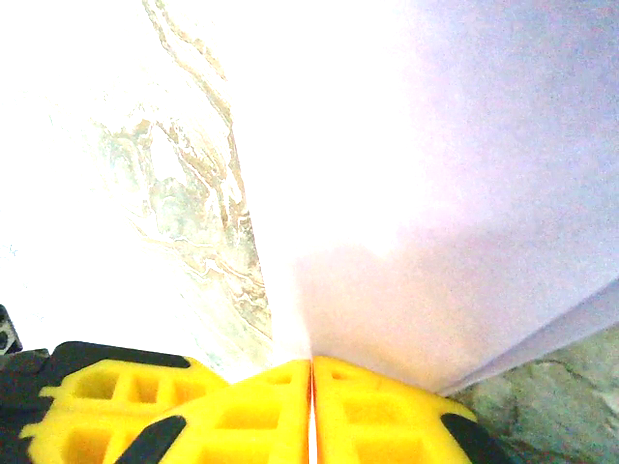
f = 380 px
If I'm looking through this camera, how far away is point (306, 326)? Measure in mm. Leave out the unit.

93

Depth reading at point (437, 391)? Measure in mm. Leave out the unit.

70

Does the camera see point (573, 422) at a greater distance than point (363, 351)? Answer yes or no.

no

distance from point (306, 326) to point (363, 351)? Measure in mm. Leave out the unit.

17

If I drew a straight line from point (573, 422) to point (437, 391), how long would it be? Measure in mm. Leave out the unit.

22

